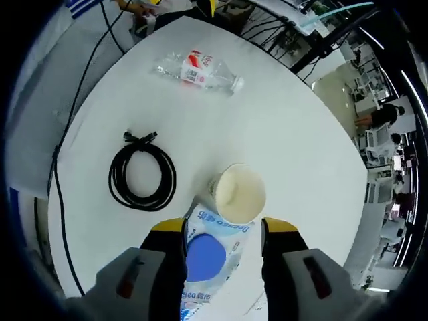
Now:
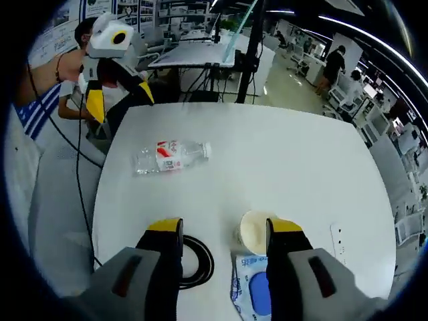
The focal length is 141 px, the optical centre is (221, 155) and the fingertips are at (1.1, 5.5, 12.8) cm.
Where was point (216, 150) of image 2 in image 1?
[244, 91]
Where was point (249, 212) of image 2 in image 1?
[237, 165]
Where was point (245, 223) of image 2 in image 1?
[226, 178]
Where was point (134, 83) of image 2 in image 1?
out of view
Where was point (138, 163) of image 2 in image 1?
[163, 60]
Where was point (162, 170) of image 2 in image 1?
[182, 78]
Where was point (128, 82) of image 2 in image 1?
out of view
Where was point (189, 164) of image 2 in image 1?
[213, 86]
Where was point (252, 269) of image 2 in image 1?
[204, 226]
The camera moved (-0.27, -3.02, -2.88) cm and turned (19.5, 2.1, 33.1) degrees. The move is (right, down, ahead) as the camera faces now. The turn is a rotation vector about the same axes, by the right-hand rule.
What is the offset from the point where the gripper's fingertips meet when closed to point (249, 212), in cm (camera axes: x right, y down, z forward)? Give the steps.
Same point in image 1: (237, 165)
Lens distortion: too large to triangulate
Depth by eye ≈ 18.6 cm
Right of the camera ≈ 3.9 cm
Down from the camera ≈ 8.0 cm
From the fingertips = (right, down, depth) - fingertips = (3.9, 8.0, 18.6) - (1.1, 5.5, 12.8) = (2.8, 2.5, 5.8) cm
Between the fingers? no
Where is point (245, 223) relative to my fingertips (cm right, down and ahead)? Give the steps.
Same point in image 1: (226, 178)
Lens distortion: small
With the camera's turn undone = (226, 178) rotated by (-19.5, -2.1, -33.1) degrees = (249, 223)
Shift in x = 249 - 245 = 4 px, too small to triangulate
Depth by eye ≈ 17.8 cm
Right of the camera ≈ 3.2 cm
Down from the camera ≈ 9.5 cm
From the fingertips = (right, down, depth) - fingertips = (3.2, 9.5, 17.8) - (1.1, 5.5, 12.8) = (2.1, 4.0, 5.0) cm
Between the fingers? no
